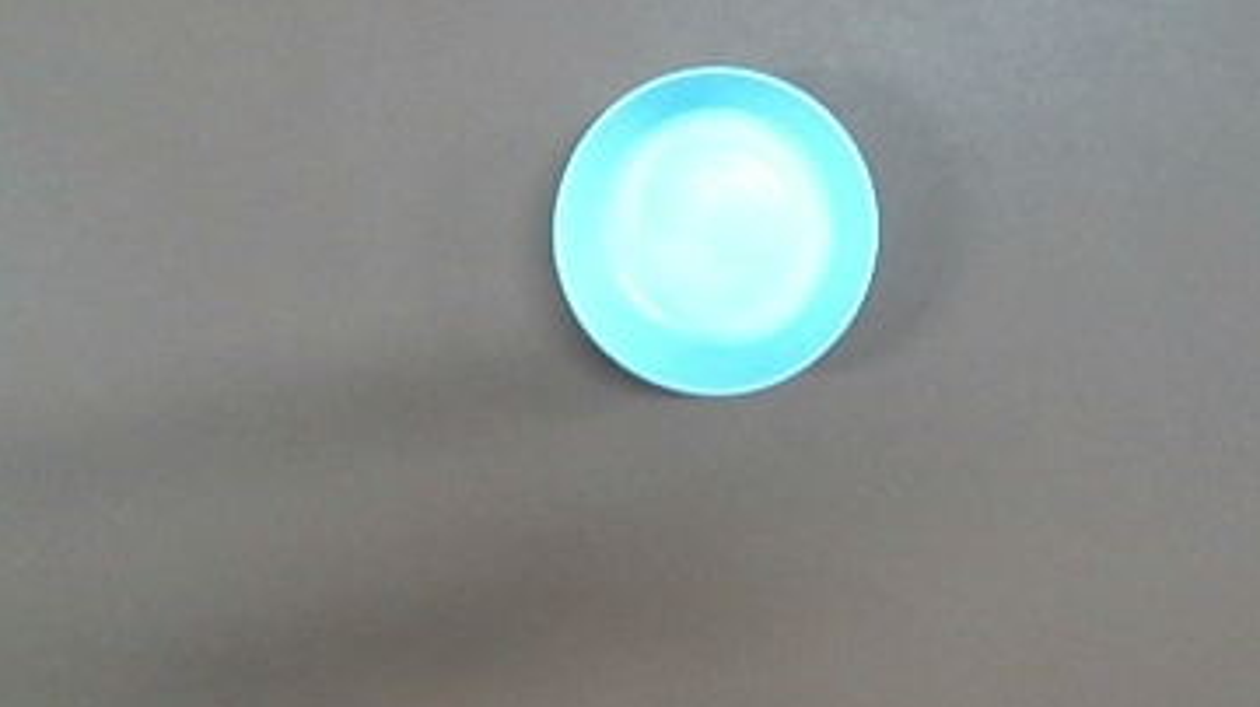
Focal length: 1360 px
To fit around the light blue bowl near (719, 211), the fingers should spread 0.123 m.
